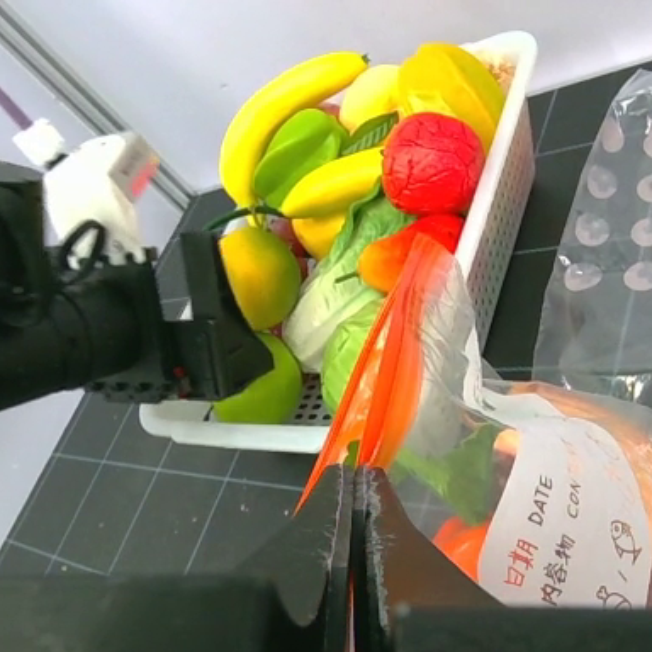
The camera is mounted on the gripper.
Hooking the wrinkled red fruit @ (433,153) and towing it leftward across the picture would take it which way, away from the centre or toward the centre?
Toward the centre
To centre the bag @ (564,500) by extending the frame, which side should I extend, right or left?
Right
